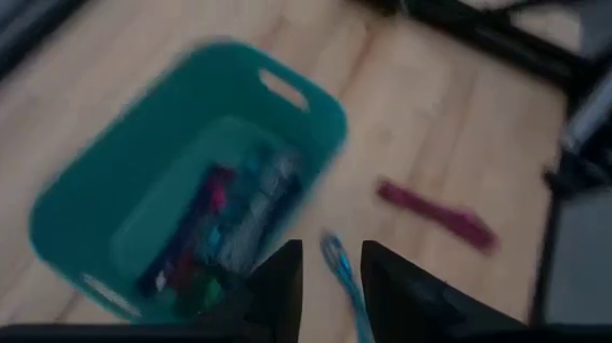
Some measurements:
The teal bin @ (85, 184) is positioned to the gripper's left.
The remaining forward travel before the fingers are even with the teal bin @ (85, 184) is 0.207 m.
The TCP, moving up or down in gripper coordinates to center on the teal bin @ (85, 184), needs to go 0.042 m down.
